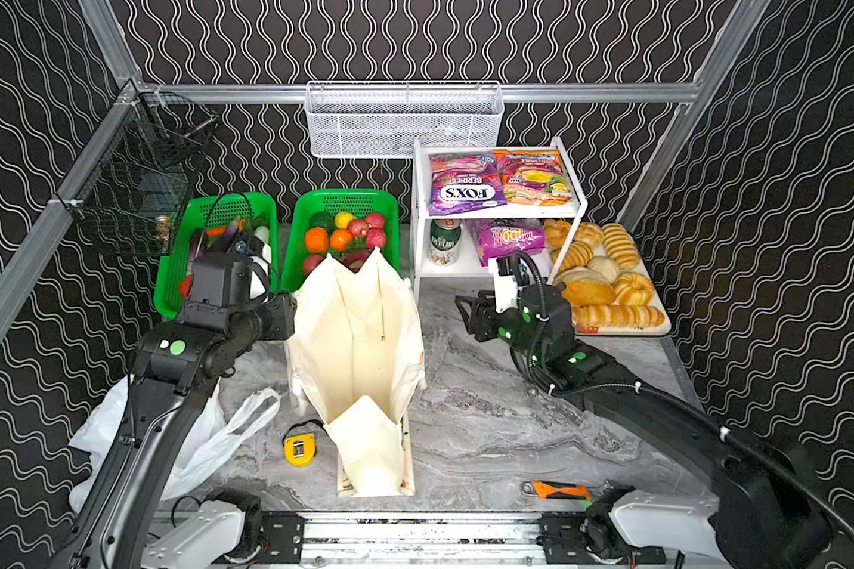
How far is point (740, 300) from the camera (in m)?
0.842
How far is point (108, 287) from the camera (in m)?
0.866
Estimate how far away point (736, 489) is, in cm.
41.7
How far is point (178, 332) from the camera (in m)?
0.467
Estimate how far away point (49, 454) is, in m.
0.717
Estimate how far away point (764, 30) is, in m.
0.808
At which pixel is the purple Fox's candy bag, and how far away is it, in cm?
(457, 182), 79.4 cm
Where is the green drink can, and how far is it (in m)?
(444, 235), 0.863 m
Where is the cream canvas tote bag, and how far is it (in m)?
(353, 344), 0.989 m
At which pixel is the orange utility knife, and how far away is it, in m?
(544, 489), 0.801 m
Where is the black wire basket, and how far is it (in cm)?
(133, 193), 95.3 cm
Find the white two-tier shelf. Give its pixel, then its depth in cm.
(471, 208), 78.2 cm
